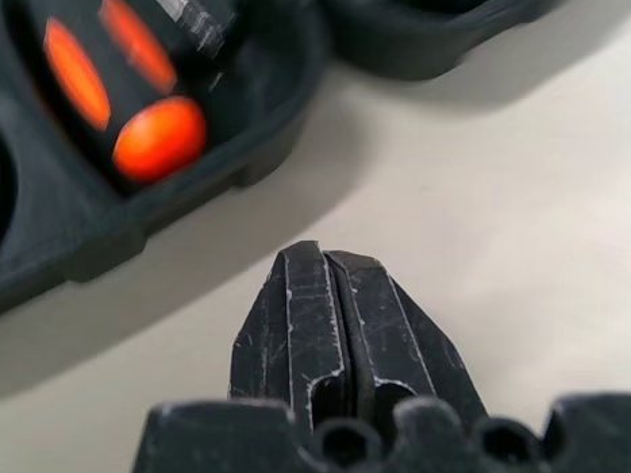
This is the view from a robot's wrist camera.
Input: For this image, is the spot at pixel (508, 143) less than 83 mm away from the camera?
1: No
2: Yes
Output: 1: No
Input: how far away is the spot at pixel (111, 214) from the camera in this shot
1: 184 mm
2: 107 mm
Output: 2: 107 mm
Input: Give me the direct distance from the spot at pixel (512, 391) to the spot at pixel (119, 203).
1: 47 mm
2: 94 mm
Output: 2: 94 mm
Input: Which is nearer to the camera, would you say: the spot at pixel (238, 418) or the spot at pixel (512, 391)?
1: the spot at pixel (512, 391)
2: the spot at pixel (238, 418)
Output: 2: the spot at pixel (238, 418)
